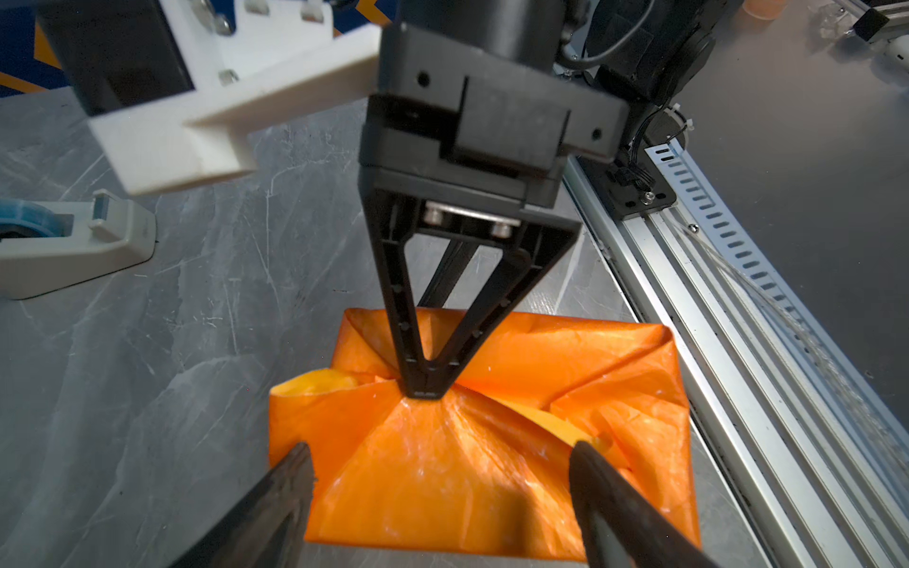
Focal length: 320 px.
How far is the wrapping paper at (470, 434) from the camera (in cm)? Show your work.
Physical size ≈ 14.5 cm
Opposite edges: (270, 430), (689, 439)
Size in pixels = √((689 − 270)² + (439 − 430)²) = 419 px
Distance = focal length × physical size ÷ size in pixels = 320 × 14.5 ÷ 419 = 11.1 cm
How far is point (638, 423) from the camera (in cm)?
11.8
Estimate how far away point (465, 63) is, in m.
0.071
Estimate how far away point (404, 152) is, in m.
0.079
